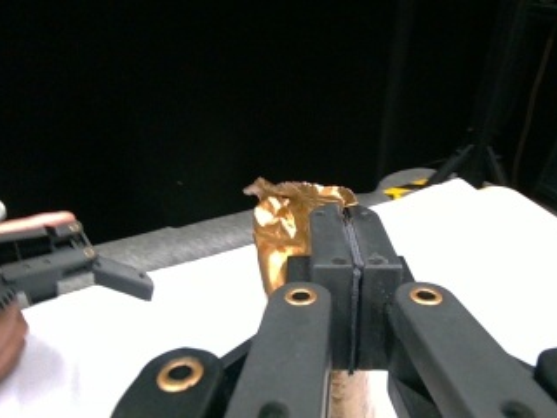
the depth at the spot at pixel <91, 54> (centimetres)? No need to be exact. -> 82
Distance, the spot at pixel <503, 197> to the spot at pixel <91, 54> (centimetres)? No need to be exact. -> 82
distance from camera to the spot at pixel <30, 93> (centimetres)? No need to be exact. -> 82
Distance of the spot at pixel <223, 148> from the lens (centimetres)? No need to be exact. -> 105
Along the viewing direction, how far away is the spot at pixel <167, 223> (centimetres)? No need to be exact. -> 109
